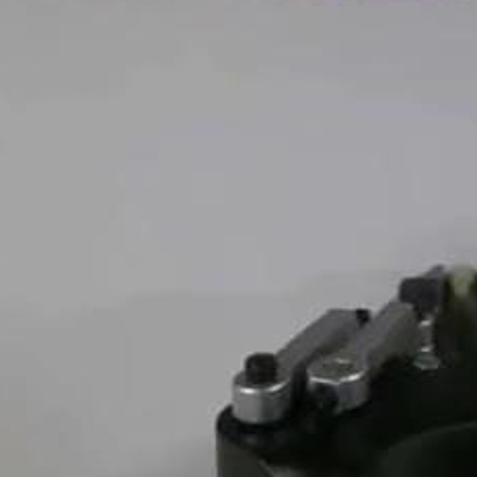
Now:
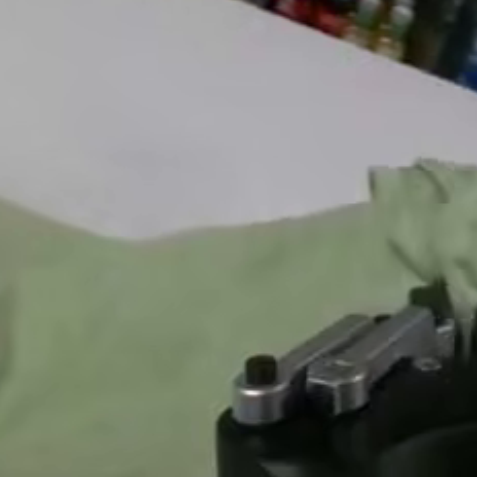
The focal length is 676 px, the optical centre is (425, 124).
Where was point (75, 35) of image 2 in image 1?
[336, 138]
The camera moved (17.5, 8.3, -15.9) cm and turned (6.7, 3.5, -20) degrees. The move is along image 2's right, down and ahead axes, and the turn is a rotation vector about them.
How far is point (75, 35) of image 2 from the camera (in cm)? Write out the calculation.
Match in image 1: (336, 138)
Lens distortion: small
Corrected for the turn = (336, 138) rotated by (-6.7, -3.5, 20) degrees = (280, 177)
Shift in x = 280 − 75 = 205 px
Pixels from centre = 280 − 425 = -145 px
Depth = (focal length × move right − pixels from centre × move ahead) ÷ shift = (676 × 17.5 − (-145) × (-15.9)) ÷ 205 = (11830 − 2305.5) ÷ 205 = 9524.5 ÷ 205 = 46.5 cm
